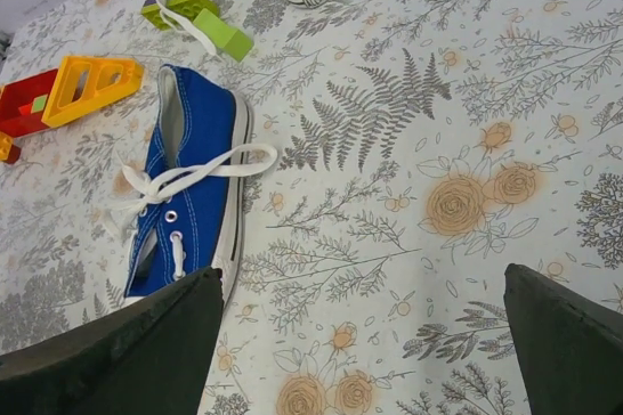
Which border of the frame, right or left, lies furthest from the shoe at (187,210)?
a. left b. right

b

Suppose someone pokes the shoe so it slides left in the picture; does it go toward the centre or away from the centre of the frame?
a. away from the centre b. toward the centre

a

